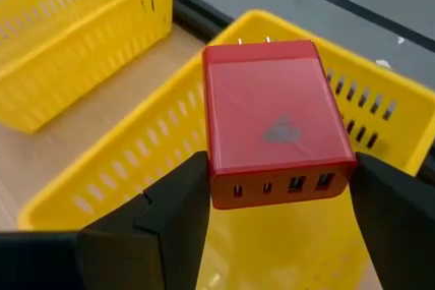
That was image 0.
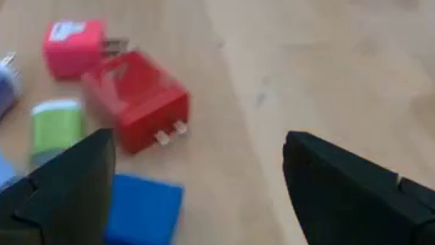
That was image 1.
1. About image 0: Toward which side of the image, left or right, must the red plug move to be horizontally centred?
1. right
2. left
2
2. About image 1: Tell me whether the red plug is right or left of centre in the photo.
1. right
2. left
2
